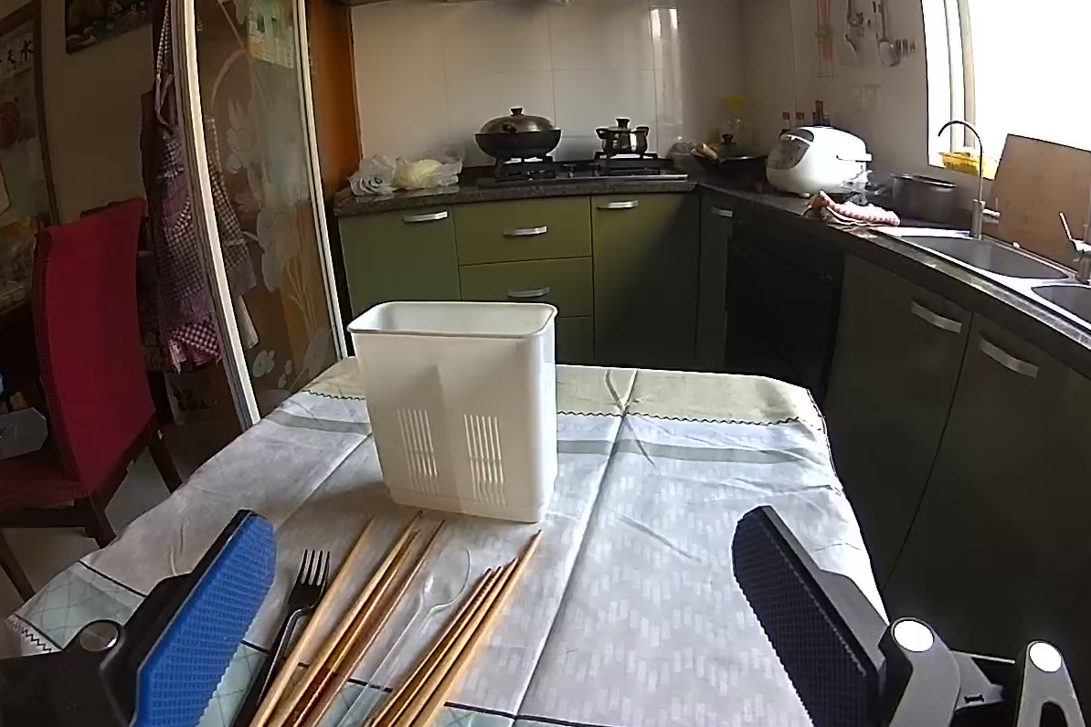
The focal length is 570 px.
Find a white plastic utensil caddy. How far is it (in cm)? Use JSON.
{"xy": [458, 376], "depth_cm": 38.5}
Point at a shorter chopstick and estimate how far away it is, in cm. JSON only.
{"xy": [352, 562], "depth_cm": 39.8}
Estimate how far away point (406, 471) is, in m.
0.44
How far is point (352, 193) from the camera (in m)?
2.02
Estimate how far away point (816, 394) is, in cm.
120.2
